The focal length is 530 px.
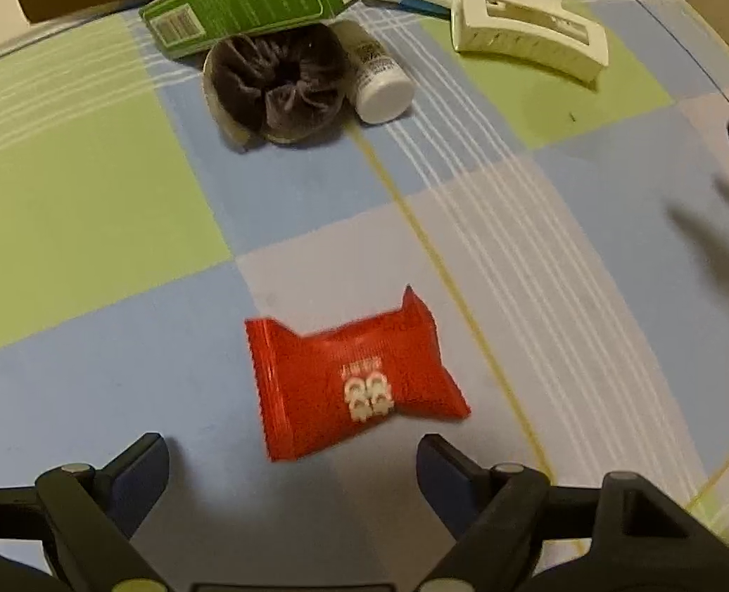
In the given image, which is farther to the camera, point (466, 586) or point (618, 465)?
point (618, 465)

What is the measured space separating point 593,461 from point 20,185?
26.0 cm

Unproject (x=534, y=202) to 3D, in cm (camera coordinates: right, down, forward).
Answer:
(7.7, -4.2, 22.5)

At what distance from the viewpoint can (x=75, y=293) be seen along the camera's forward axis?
0.568ft

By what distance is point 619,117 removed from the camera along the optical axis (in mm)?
263

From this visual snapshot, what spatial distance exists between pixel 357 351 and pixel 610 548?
11.1 centimetres

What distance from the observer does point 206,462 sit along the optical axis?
0.159 m

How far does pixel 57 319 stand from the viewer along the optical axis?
0.168 m

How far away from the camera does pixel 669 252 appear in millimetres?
231

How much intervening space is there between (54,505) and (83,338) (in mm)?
107

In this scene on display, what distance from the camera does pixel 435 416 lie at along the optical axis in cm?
17.8

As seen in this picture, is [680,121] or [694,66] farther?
[694,66]

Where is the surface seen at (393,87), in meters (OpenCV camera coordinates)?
(0.014, -0.087, 0.208)

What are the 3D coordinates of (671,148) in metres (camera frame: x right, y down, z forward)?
(0.184, -0.087, 0.264)

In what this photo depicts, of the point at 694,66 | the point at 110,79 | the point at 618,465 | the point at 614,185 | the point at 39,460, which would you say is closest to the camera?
the point at 39,460

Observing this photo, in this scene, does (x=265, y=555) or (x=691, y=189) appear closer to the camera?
(x=265, y=555)

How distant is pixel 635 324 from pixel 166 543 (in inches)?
8.07

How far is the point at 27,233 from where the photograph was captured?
0.179 metres

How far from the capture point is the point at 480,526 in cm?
7.8

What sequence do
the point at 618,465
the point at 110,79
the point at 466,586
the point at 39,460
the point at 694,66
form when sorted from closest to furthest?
1. the point at 466,586
2. the point at 39,460
3. the point at 618,465
4. the point at 110,79
5. the point at 694,66

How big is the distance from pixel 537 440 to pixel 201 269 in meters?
0.139

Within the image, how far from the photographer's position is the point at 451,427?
0.585ft
